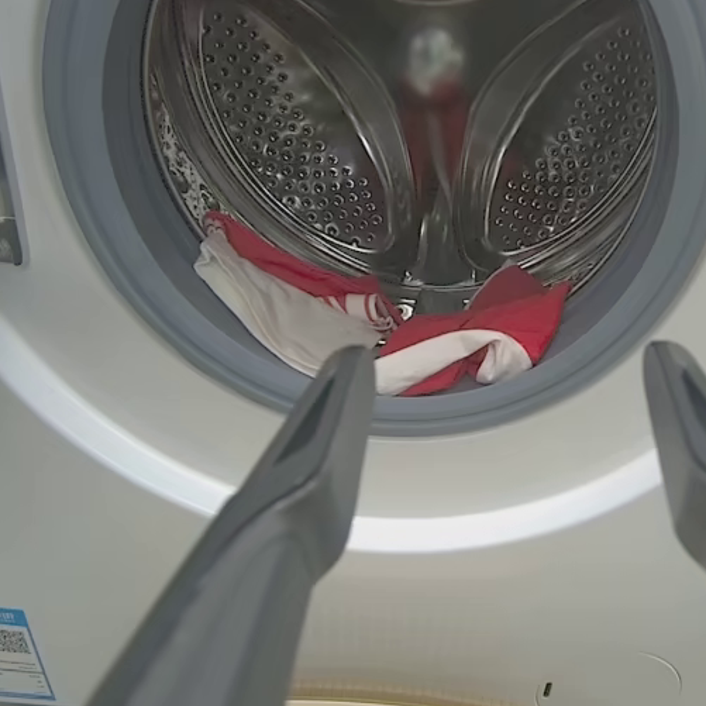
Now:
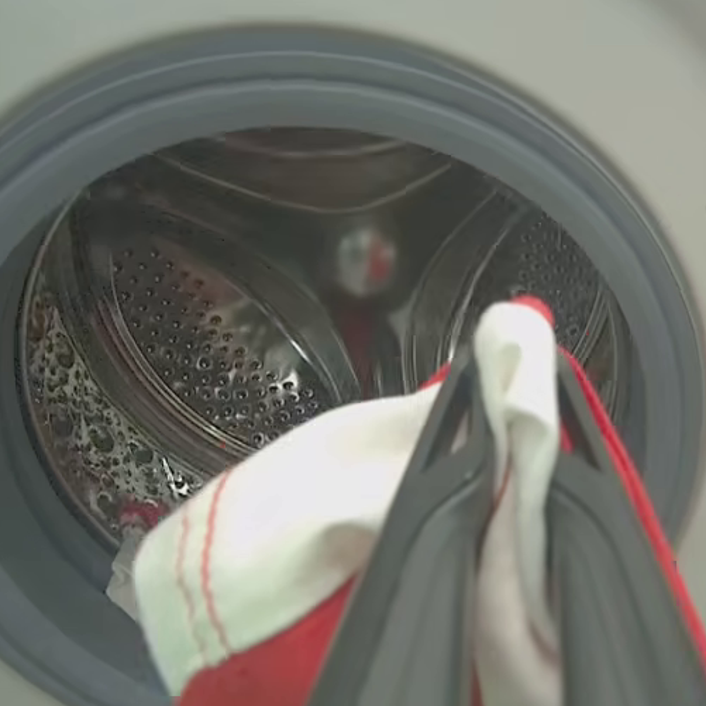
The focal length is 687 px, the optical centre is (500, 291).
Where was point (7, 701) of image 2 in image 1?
[112, 319]
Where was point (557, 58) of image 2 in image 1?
out of view
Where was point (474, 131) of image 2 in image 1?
out of view
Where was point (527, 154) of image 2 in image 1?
out of view
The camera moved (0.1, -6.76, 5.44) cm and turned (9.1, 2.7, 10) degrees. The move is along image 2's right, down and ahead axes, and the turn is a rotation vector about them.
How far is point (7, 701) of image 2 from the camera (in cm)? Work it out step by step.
In image 1: (112, 319)
Lens distortion: too large to triangulate
Depth ≈ 27.9 cm
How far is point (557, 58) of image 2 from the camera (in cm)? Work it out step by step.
In image 1: out of view, so can't triangulate
Depth ≈ 22.9 cm
